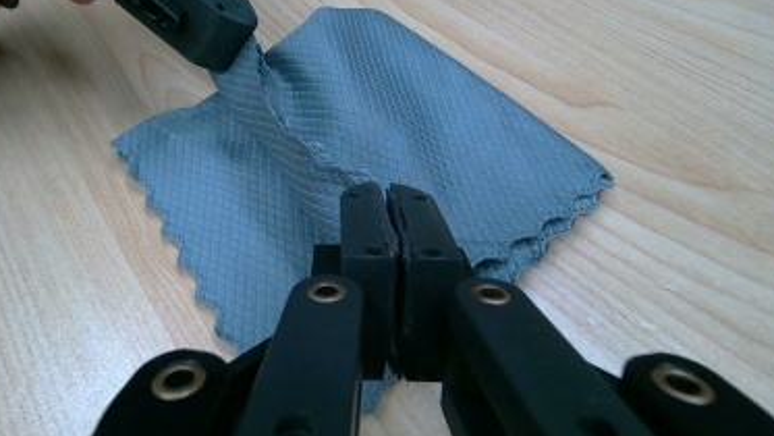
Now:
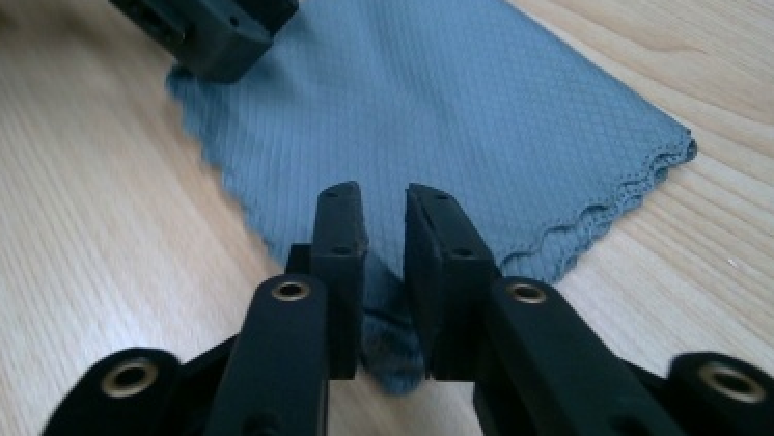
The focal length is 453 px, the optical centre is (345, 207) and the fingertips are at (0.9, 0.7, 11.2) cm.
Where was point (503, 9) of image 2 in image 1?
[445, 58]
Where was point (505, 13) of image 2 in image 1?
[448, 62]
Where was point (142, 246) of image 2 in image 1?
[77, 305]
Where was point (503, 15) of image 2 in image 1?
[446, 63]
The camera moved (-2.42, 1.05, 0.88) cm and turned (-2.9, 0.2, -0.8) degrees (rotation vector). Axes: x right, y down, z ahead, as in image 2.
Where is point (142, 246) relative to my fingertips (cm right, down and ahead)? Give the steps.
In image 1: (77, 305)
Lens distortion: small
Corrected for the turn = (77, 305) rotated by (2.9, -0.2, 0.8) degrees = (76, 278)
Parallax in x = 76 - 142 = -66 px
Pixels from centre = 76 - 345 = -269 px
Depth = (focal length × move right - pixels from centre × move ahead) / parallax = (453 × (-2.42) - (-269) × 0.88) / (-66) = (-1096.26 - (-236.72)) / (-66) = -859.54 / (-66) = 13.0 cm
Right of the camera = (x - centre x) × depth / focal length = (142 - 345) × 13.0 / 453 = -5.8 cm
Down from the camera = (y - centre y) × depth / focal length = (246 - 207) × 13.0 / 453 = 1.1 cm
From the fingertips = (right, down, depth) - fingertips = (-5.8, 1.1, 13.0) - (0.9, 0.7, 11.2) = (-6.7, 0.4, 1.8) cm
Would closing now pinch that exact spot? no
